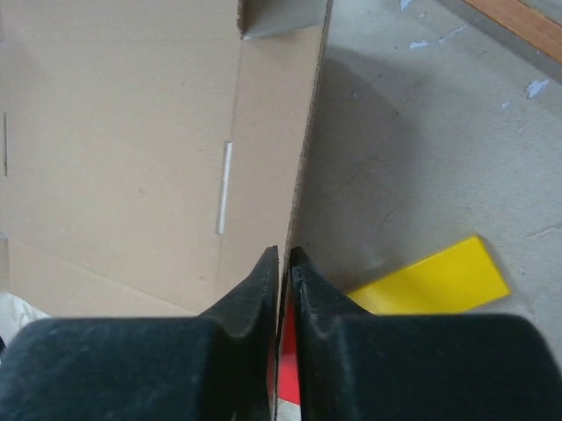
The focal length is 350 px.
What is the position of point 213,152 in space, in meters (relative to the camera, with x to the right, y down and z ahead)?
(-0.047, -0.040, 0.221)

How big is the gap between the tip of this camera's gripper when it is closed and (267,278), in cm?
4.6

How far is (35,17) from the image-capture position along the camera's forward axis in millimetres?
286

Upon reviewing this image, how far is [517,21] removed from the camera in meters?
0.123

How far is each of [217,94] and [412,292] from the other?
0.530 feet

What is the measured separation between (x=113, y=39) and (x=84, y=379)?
0.932 feet

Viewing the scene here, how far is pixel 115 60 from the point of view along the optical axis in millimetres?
251

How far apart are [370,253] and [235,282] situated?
0.297ft

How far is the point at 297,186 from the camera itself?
196 mm

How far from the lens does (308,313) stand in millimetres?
77

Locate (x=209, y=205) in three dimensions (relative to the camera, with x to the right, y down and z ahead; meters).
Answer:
(-0.051, -0.006, 0.227)

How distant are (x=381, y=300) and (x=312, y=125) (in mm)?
99

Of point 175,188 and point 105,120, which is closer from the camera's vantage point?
point 175,188

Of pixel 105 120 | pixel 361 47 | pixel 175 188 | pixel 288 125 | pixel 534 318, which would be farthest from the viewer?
pixel 105 120

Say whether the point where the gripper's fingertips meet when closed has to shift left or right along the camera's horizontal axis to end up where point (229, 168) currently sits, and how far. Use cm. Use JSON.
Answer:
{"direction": "left", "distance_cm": 3.5}

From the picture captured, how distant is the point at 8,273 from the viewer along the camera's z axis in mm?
350

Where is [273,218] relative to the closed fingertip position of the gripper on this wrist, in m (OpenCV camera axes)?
(-0.007, -0.014, 0.057)

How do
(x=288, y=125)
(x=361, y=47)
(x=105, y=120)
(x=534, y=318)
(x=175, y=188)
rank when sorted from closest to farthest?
(x=534, y=318), (x=361, y=47), (x=288, y=125), (x=175, y=188), (x=105, y=120)

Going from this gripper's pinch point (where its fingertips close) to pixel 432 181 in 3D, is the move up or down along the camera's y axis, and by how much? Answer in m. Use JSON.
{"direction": "up", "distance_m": 0.032}

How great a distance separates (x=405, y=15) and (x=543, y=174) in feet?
0.319

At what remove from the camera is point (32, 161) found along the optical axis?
310mm

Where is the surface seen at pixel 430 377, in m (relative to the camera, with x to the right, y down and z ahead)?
(0.013, 0.014, 0.030)

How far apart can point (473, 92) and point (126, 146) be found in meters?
0.227

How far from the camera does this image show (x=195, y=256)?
0.237m

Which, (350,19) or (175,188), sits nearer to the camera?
(350,19)

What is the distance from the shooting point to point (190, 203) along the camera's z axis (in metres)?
0.234

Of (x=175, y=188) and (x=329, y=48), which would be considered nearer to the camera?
(x=329, y=48)
